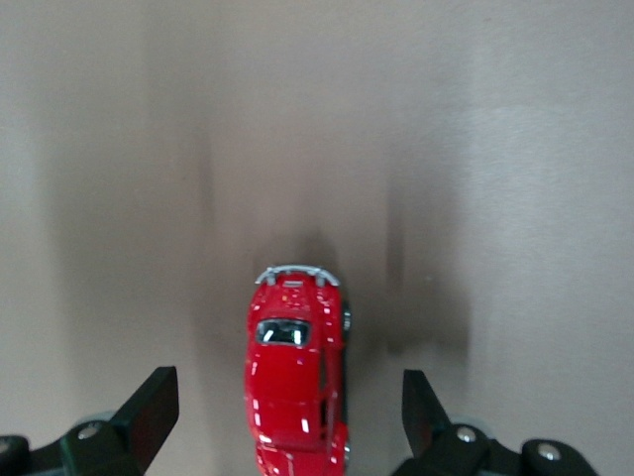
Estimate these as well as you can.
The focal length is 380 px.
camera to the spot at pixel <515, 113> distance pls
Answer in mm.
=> 152mm
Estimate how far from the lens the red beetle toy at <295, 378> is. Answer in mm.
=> 152mm
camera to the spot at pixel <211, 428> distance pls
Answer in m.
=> 0.209m
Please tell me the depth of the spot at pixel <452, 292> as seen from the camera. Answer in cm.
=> 16.8cm
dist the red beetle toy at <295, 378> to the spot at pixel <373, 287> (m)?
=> 0.054m
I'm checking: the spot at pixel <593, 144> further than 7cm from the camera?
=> yep
